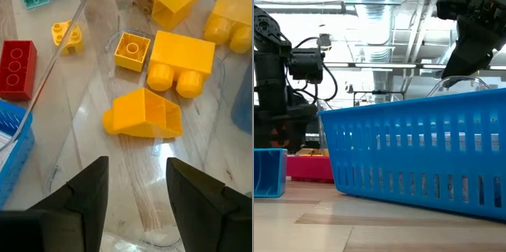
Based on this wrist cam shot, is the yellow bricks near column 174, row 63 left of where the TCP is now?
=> No
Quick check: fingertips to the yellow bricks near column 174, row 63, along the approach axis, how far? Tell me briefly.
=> The yellow bricks near column 174, row 63 is 0.145 m ahead.
